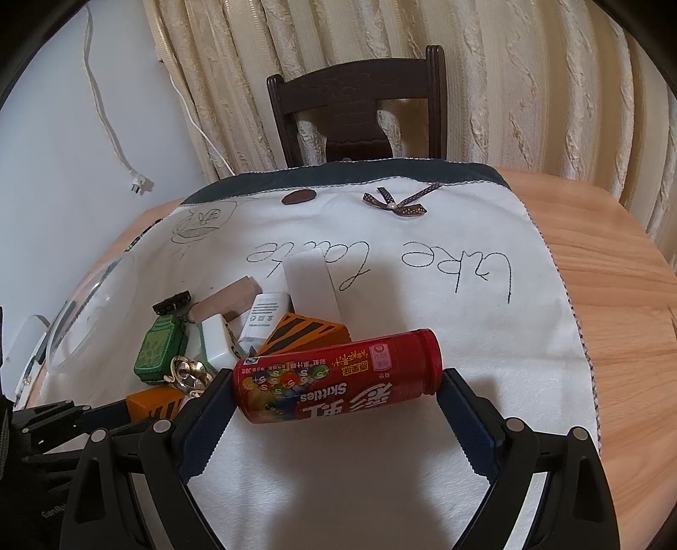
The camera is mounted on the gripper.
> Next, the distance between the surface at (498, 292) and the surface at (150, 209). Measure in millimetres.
832
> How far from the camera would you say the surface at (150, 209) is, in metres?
0.585
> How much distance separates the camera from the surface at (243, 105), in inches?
19.9
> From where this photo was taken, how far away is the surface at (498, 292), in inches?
6.6
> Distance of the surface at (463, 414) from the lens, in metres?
0.080
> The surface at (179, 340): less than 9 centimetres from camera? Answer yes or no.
No.
